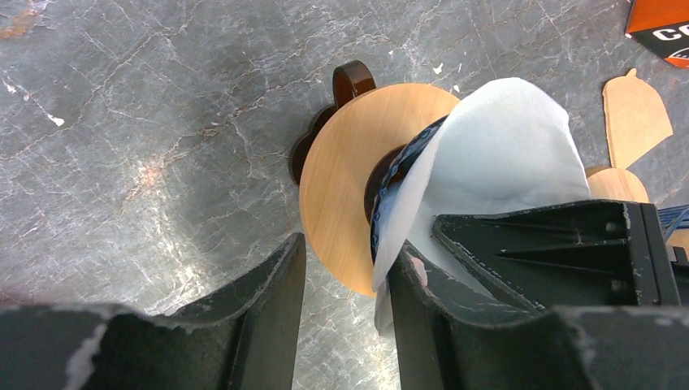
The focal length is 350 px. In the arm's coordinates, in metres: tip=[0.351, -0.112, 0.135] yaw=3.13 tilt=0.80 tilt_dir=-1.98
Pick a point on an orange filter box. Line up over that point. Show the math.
Orange filter box: pixel (659, 18)
Going straight down, the gripper lands at: (323, 224)
Error right in the picture: about 0.372 m
Error up in the picture: about 0.159 m
Picture right, in the arm's axes = (cos(yaw), sin(yaw)) = (cos(3.13), sin(3.13)) = (-1.000, 0.012)
Picture up, in the arm's axes = (-sin(yaw), cos(yaw)) = (-0.012, -1.000)
Move = error right * picture right + error up * picture up = 0.372 * (-1.000, 0.012) + 0.159 * (-0.012, -1.000) = (-0.374, -0.155) m
New position = tip + move = (0.351, -0.112) + (-0.374, -0.155) = (-0.023, -0.267) m
Length of the move = sqrt((-0.374)^2 + (-0.155)^2) = 0.405 m
Lined up before the move (within 0.02 m)? 0.405 >= 0.02, so no
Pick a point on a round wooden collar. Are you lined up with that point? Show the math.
Round wooden collar: pixel (379, 121)
Going straight down, the gripper lands at: (323, 224)
Error right in the picture: about 0.031 m
Error up in the picture: about 0.051 m
Picture right, in the arm's axes = (cos(yaw), sin(yaw)) = (cos(3.13), sin(3.13)) = (-1.000, 0.012)
Picture up, in the arm's axes = (-sin(yaw), cos(yaw)) = (-0.012, -1.000)
Move = error right * picture right + error up * picture up = 0.031 * (-1.000, 0.012) + 0.051 * (-0.012, -1.000) = (-0.032, -0.051) m
New position = tip + move = (0.351, -0.112) + (-0.032, -0.051) = (0.319, -0.163) m
Length of the move = sqrt((-0.032)^2 + (-0.051)^2) = 0.060 m
Lined up (within 0.02 m)? 0.060 >= 0.02, so no
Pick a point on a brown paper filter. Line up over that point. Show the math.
Brown paper filter: pixel (637, 121)
Going straight down, the gripper lands at: (323, 224)
Error right in the picture: about 0.421 m
Error up in the picture: about 0.062 m
Picture right, in the arm's axes = (cos(yaw), sin(yaw)) = (cos(3.13), sin(3.13)) = (-1.000, 0.012)
Picture up, in the arm's axes = (-sin(yaw), cos(yaw)) = (-0.012, -1.000)
Move = error right * picture right + error up * picture up = 0.421 * (-1.000, 0.012) + 0.062 * (-0.012, -1.000) = (-0.422, -0.057) m
New position = tip + move = (0.351, -0.112) + (-0.422, -0.057) = (-0.071, -0.169) m
Length of the move = sqrt((-0.422)^2 + (-0.057)^2) = 0.426 m
Lined up before the move (within 0.02 m)? 0.426 >= 0.02, so no
